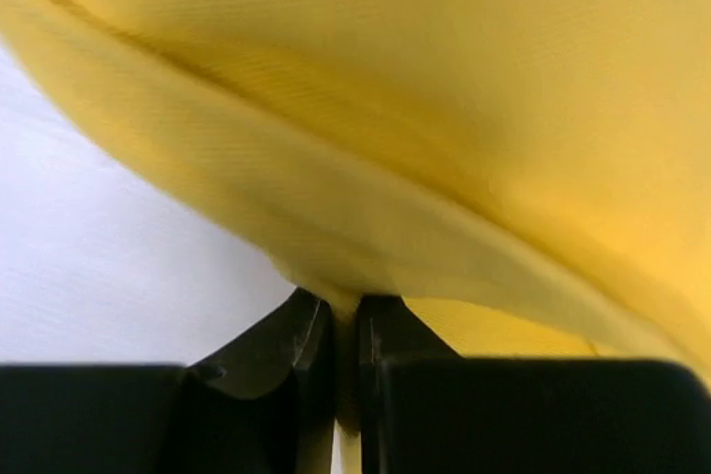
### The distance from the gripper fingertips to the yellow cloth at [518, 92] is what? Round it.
around 3 inches

